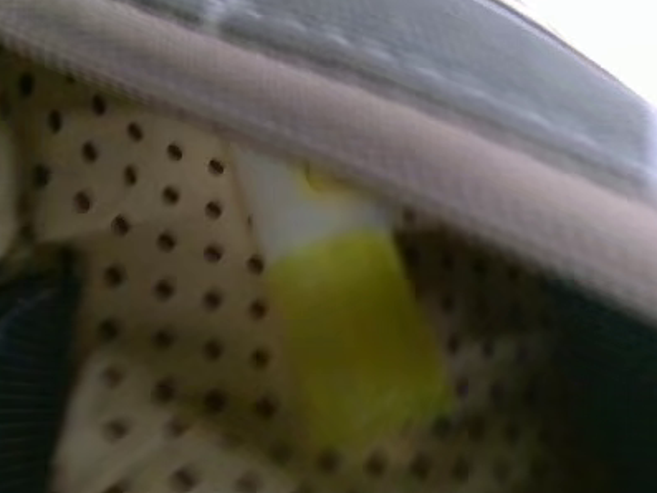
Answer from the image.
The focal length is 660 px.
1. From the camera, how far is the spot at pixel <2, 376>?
~6.4 cm.
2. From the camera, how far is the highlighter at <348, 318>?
~10.3 cm.
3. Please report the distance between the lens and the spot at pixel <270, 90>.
~5.7 cm.
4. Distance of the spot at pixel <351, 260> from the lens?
~10.5 cm.
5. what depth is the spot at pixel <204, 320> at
~10.3 cm.
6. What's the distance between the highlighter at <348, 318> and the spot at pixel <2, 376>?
~5.4 cm.
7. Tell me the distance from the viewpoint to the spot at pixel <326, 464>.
~9.6 cm.
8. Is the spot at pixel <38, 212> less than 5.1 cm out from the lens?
No.
